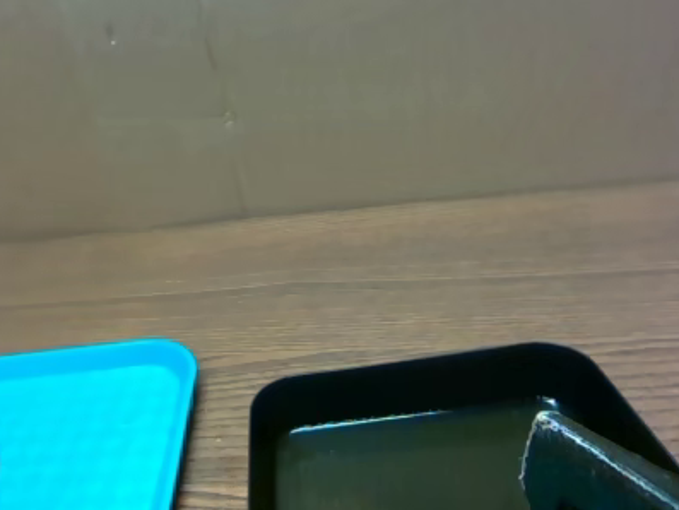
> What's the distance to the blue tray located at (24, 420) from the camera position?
36.9 cm.
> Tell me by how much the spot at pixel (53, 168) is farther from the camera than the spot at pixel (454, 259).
11.0 cm.
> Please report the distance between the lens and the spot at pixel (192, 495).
31.0 cm.
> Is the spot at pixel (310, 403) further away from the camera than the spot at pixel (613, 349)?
No.
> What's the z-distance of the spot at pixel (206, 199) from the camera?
64.3 cm.
